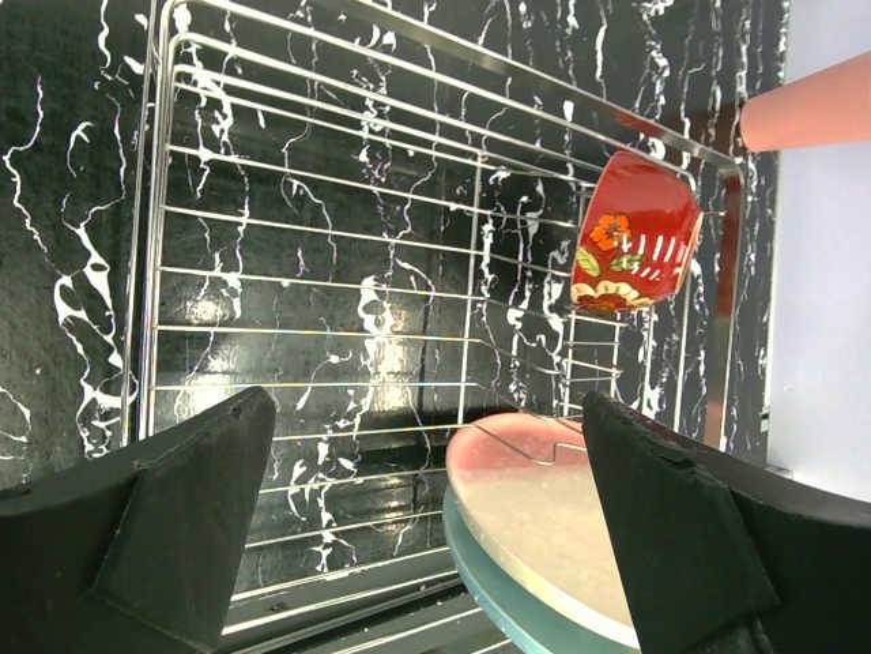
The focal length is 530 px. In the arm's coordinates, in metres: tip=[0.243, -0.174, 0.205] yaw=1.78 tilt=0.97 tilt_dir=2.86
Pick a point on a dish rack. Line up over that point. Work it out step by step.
Dish rack: at (370, 190)
Where the gripper would land: (242, 349)
Error right in the picture ≈ 0.082 m
Error up in the picture ≈ 0.102 m
Picture right, in the arm's axes = (cos(yaw), sin(yaw)) = (cos(1.78), sin(1.78)) = (-0.208, 0.978)
Picture up, in the arm's axes = (-sin(yaw), cos(yaw)) = (-0.978, -0.208)
Move = error right × picture right + error up × picture up = 0.082 × (-0.208, 0.978) + 0.102 × (-0.978, -0.208) = (-0.117, 0.059) m
Goal = tip + move = (0.243, -0.174) + (-0.117, 0.059) = (0.126, -0.115) m
Distance to move = √((-0.117)² + 0.059²) = 0.131 m
Lined up before moving (within 0.02 m)? 0.131 ≥ 0.02, so no
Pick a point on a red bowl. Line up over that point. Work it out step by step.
Red bowl: at (643, 224)
Where the gripper would land: (242, 349)
Error right in the picture ≈ 0.216 m
Error up in the picture ≈ 0.080 m
Picture right, in the arm's axes = (cos(yaw), sin(yaw)) = (cos(1.78), sin(1.78)) = (-0.208, 0.978)
Picture up, in the arm's axes = (-sin(yaw), cos(yaw)) = (-0.978, -0.208)
Move = error right × picture right + error up × picture up = 0.216 × (-0.208, 0.978) + 0.080 × (-0.978, -0.208) = (-0.123, 0.195) m
Goal = tip + move = (0.243, -0.174) + (-0.123, 0.195) = (0.120, 0.021) m
Distance to move = √((-0.123)² + 0.195²) = 0.231 m
Lined up before moving (within 0.02 m)? 0.231 ≥ 0.02, so no
